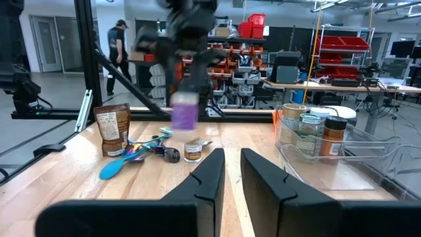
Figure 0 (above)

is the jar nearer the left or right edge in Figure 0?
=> Right.
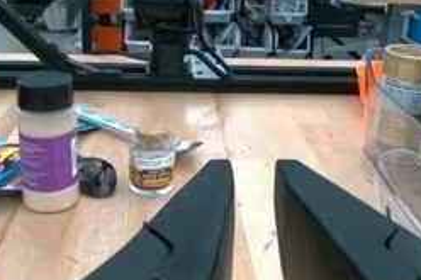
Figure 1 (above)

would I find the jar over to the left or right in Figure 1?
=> Left.
